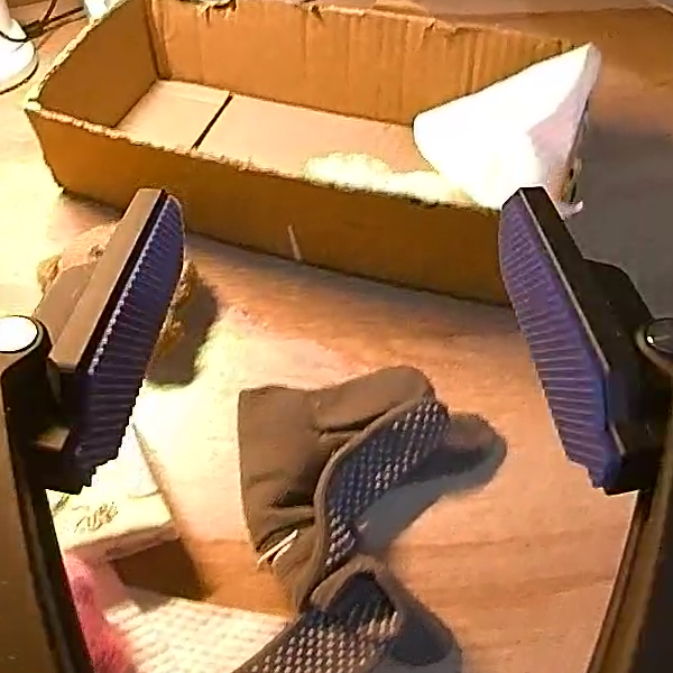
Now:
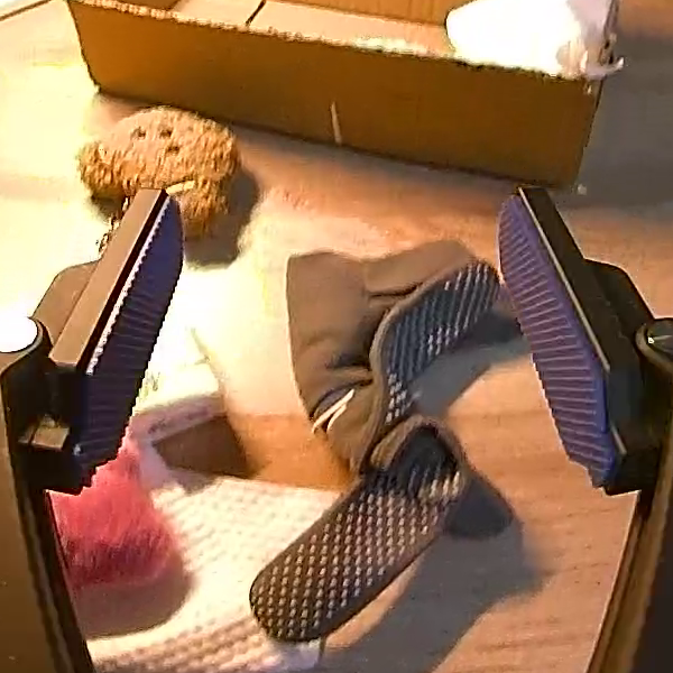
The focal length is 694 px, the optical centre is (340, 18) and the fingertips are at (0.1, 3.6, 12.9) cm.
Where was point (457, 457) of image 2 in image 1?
[394, 597]
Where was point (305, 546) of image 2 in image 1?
out of view
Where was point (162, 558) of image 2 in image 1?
[117, 671]
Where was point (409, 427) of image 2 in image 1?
[348, 572]
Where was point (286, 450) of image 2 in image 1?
[236, 574]
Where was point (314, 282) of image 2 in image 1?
[263, 419]
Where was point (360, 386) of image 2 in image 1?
[304, 526]
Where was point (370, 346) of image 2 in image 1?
[315, 486]
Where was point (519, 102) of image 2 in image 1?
[480, 229]
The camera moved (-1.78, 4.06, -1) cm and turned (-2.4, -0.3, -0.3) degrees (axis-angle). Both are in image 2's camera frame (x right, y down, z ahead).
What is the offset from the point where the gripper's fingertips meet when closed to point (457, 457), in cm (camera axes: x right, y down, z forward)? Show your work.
Same point in image 1: (394, 597)
Lens distortion: too large to triangulate
Depth: about 16.9 cm
Right of the camera: about 3.4 cm
Down from the camera: about 12.7 cm
From the fingertips = (right, down, depth) - fingertips = (3.4, 12.7, 16.9) - (0.1, 3.6, 12.9) = (3.3, 9.1, 4.0) cm
Between the fingers? no
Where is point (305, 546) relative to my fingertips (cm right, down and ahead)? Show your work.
Same point in image 1: out of view, so can't triangulate
Depth: about 15.0 cm
Right of the camera: about -1.0 cm
Down from the camera: about 14.6 cm
From the fingertips = (right, down, depth) - fingertips = (-1.0, 14.6, 15.0) - (0.1, 3.6, 12.9) = (-1.1, 11.0, 2.1) cm
Between the fingers? no
